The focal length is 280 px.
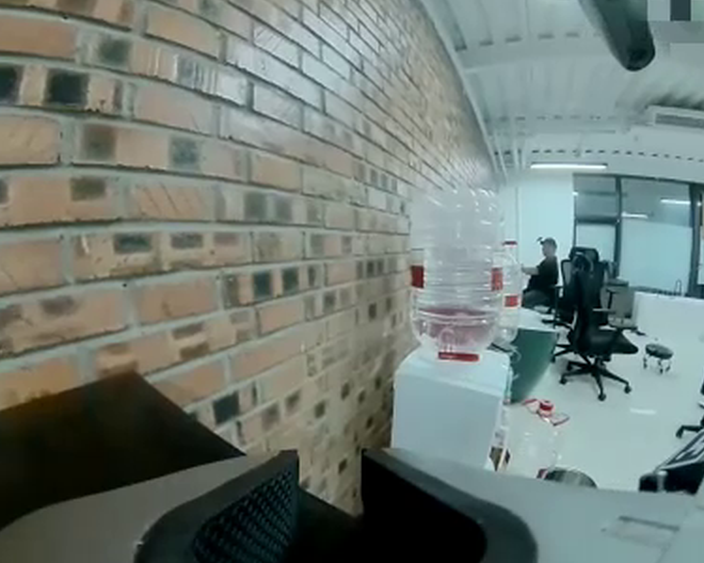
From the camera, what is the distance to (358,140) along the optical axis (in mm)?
667

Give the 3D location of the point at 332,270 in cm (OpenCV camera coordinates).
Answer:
(-4.2, -2.5, 60.7)

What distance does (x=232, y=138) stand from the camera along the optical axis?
0.369 metres

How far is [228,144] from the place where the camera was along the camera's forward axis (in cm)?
36.5

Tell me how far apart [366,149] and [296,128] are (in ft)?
0.862

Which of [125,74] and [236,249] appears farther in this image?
[236,249]

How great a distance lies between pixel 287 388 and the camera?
1.648ft

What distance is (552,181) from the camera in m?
4.136

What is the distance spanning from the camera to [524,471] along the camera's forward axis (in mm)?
1063

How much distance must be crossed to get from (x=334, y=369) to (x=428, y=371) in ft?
0.830

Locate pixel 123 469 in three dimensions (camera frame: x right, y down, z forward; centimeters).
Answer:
(-14.4, 12.0, 12.5)

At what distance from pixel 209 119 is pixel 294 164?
6.95 inches

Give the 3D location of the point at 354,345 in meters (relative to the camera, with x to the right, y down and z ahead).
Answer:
(0.009, 0.164, 0.713)

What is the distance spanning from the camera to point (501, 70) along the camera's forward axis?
229.3cm

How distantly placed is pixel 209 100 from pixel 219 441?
41.3 cm

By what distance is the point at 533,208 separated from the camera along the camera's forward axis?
4.291 metres

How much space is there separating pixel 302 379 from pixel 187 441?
38.8cm

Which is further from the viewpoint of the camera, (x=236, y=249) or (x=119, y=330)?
(x=236, y=249)

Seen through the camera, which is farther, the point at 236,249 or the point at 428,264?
the point at 428,264

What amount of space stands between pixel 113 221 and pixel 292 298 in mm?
316

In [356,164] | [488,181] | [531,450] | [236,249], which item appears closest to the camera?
[236,249]

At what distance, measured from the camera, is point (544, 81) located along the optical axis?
2.343 m

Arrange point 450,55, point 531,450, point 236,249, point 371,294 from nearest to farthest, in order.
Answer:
point 236,249, point 371,294, point 531,450, point 450,55
